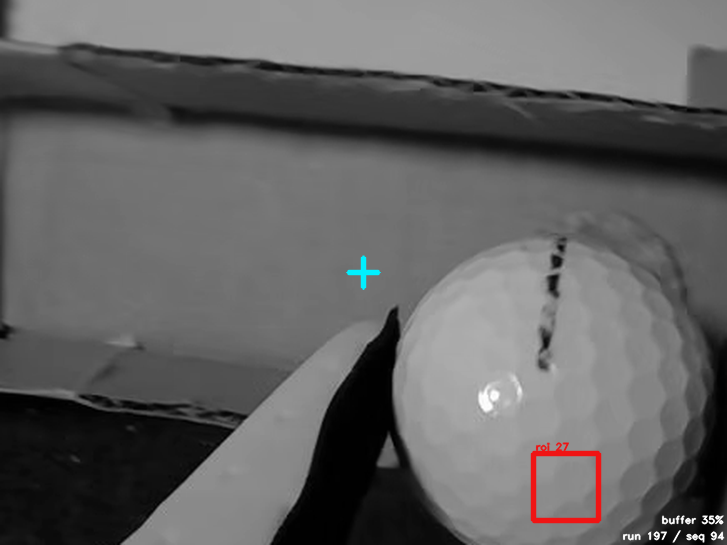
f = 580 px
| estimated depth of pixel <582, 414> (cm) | 7.8 |
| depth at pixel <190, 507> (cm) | 7.1 |
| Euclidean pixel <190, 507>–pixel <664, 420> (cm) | 6.5 |
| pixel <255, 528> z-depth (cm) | 6.8 |
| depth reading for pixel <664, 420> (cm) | 7.9 |
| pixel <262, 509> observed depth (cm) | 7.0 |
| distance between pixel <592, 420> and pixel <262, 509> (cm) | 4.5 |
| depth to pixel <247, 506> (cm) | 7.1 |
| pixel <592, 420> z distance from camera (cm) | 7.8 |
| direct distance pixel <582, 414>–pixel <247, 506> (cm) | 4.6 |
